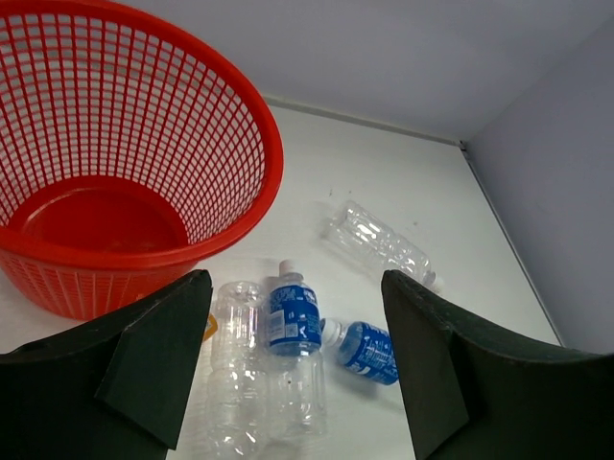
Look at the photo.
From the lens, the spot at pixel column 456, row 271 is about 69.8 centimeters away.
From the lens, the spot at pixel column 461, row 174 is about 88.7 centimeters away.
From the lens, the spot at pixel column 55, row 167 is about 40.3 centimeters away.
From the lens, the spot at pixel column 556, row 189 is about 81.3 centimeters away.
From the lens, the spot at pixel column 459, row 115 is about 90.1 centimeters away.
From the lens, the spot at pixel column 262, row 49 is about 63.4 centimeters away.
